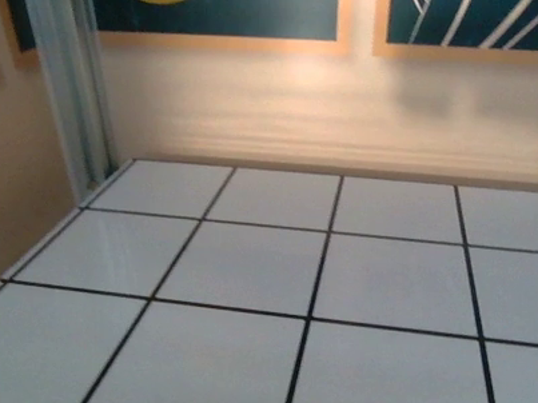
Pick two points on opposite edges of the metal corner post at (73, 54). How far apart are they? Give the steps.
Physical size ≈ 5.0 cm
Opposite edges: (41, 63), (97, 49)
Apparent size = √((97 − 41)² + (63 − 49)²) = 58 px
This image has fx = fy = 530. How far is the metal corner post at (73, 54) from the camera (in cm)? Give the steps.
Depth = focal length × physical size ÷ apparent size = 530 × 5.0 ÷ 58 = 45.7 cm
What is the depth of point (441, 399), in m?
0.264
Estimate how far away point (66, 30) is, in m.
0.449
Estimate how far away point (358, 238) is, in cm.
39.1
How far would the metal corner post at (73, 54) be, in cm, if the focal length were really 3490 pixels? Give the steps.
Depth = focal length × physical size ÷ apparent size = 3490 × 5.0 ÷ 58 = 300.9 cm
